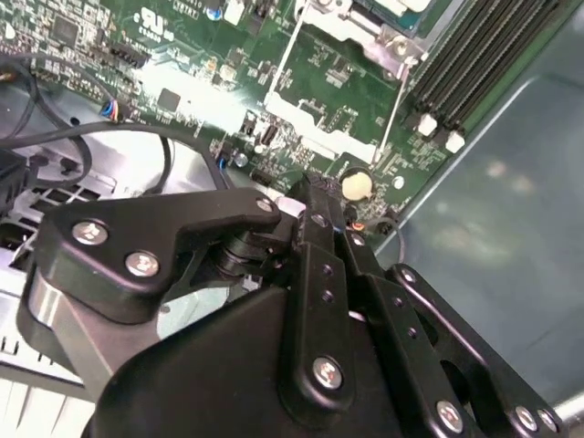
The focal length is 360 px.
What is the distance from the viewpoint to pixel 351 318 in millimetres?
92

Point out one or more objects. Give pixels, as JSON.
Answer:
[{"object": "thin silver cpu cover", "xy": [319, 123]}]

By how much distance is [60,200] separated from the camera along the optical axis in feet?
0.726

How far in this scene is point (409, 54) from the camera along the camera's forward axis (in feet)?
0.615

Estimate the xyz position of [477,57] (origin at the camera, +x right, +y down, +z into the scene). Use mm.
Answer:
(100, -85, 191)

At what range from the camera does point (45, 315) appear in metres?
0.069

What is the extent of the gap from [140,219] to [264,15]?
5.55 inches

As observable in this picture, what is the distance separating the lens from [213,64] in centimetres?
19.3

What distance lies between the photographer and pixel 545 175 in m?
0.160

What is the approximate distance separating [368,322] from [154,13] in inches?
7.05

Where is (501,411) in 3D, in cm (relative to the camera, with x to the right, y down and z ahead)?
(4.8, 4.4, 8.1)

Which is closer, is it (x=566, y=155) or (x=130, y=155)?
(x=566, y=155)

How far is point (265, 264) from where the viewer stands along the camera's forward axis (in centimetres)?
11.4

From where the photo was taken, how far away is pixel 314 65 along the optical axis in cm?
19.4

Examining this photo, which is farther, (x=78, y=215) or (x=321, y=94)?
(x=321, y=94)

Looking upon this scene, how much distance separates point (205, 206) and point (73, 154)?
0.187 metres

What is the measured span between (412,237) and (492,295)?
0.246 feet

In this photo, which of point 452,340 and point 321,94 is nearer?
point 452,340
